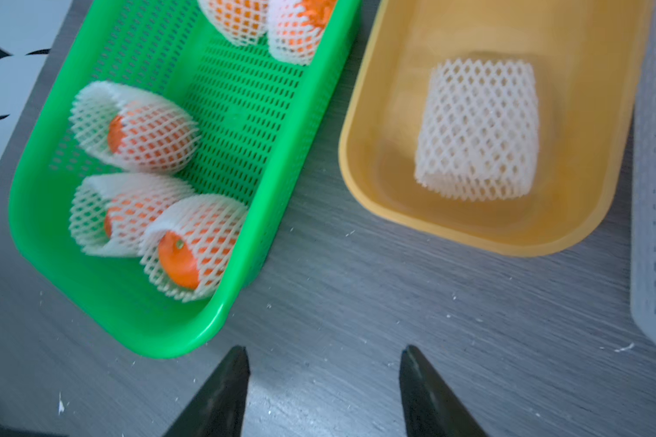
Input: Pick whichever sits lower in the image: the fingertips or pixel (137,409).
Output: pixel (137,409)
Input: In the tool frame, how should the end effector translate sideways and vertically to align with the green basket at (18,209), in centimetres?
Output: left 29.1 centimetres / down 4.6 centimetres
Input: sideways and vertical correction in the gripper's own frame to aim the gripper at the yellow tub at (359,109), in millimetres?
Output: right 22 millimetres / up 41 millimetres
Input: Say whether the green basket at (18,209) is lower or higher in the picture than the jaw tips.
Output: higher
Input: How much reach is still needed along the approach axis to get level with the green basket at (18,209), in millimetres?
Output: roughly 171 millimetres
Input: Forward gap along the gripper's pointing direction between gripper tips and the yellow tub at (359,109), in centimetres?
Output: roughly 16.4 centimetres
